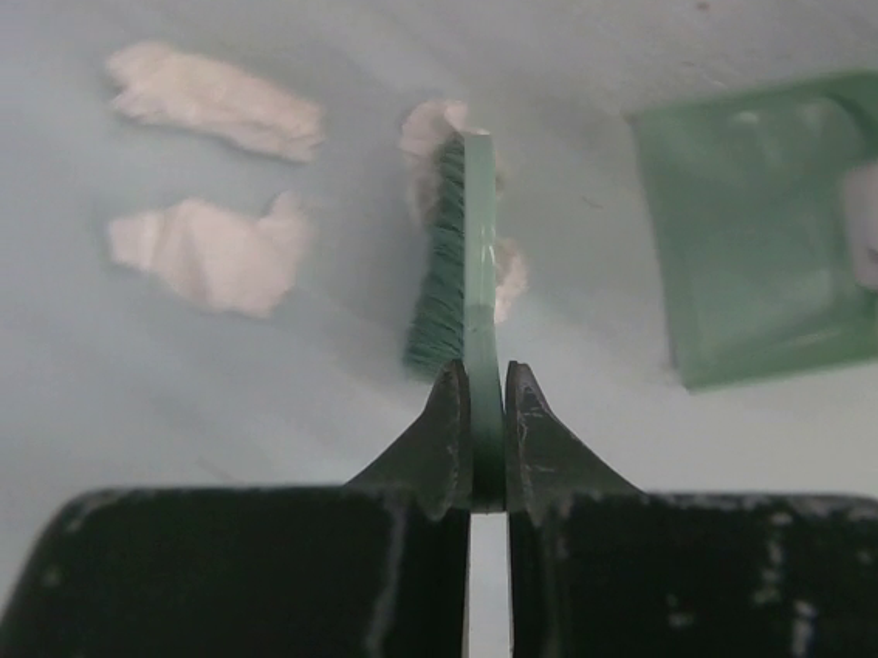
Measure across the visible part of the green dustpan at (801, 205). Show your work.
Real size: about 14.4 cm
Opposite edges: (781, 87), (829, 365)
Size in the image = sqrt((829 - 781)^2 + (365 - 87)^2) = 282 px
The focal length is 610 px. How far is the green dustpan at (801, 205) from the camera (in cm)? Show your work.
Depth = focal length * real size / size in the image = 610 * 14.4 / 282 = 31.1 cm
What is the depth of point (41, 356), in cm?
30.5
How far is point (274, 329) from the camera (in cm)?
30.5
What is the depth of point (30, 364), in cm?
30.6
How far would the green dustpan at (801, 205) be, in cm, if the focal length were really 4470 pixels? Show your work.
Depth = focal length * real size / size in the image = 4470 * 14.4 / 282 = 228.3 cm
